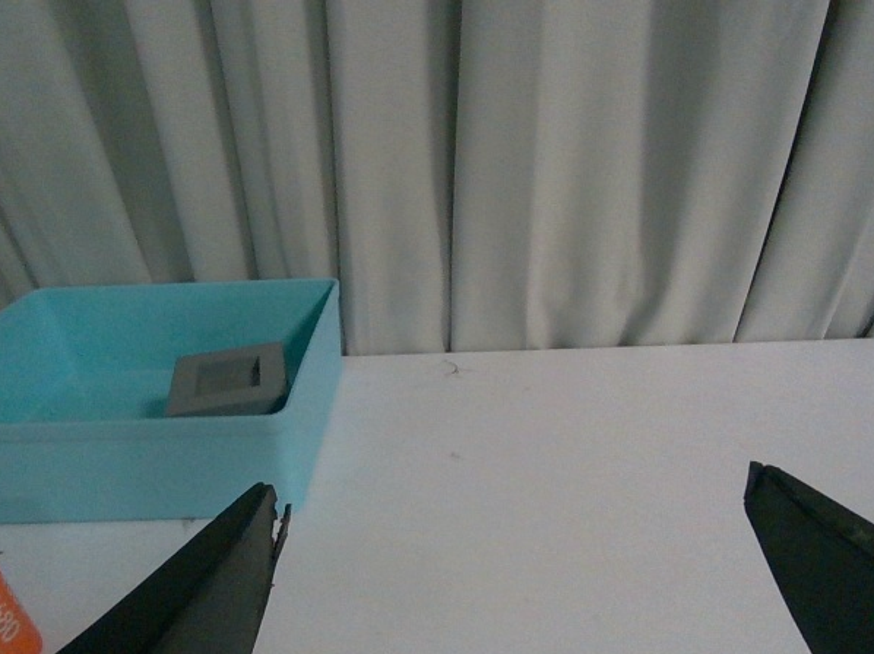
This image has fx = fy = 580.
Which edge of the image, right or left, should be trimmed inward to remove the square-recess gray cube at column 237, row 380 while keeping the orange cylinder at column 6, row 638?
right
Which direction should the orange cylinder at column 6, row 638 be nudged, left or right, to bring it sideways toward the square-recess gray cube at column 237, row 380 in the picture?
right
